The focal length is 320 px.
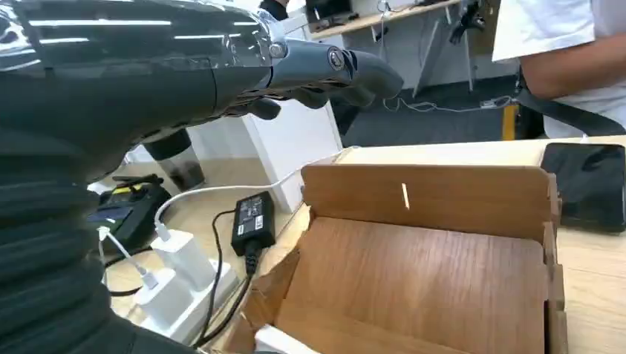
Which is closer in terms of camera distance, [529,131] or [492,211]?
[492,211]

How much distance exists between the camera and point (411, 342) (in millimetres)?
206

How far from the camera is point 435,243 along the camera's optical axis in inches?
9.52

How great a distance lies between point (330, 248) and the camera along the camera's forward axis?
280 mm

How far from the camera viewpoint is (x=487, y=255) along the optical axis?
0.220 meters

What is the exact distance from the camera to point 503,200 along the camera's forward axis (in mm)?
212

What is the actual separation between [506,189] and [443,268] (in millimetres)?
70

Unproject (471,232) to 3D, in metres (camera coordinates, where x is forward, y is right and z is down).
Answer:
(0.236, 0.119, 0.042)

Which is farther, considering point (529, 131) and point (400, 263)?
point (529, 131)

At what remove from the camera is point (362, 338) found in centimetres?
21.9

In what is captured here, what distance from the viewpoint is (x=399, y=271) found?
0.240m

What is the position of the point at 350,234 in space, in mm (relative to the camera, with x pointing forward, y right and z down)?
(281, 33, 51)

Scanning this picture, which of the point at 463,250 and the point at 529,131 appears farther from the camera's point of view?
the point at 529,131

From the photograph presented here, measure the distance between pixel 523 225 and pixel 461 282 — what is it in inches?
2.26

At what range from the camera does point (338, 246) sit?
27.9 cm

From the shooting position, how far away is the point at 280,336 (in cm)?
22.8

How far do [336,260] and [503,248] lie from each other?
0.413 feet

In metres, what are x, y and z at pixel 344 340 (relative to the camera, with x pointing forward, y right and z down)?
(0.222, 0.023, 0.115)

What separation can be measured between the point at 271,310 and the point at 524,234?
194mm

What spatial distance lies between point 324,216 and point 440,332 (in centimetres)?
14.4

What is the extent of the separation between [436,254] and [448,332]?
55 millimetres
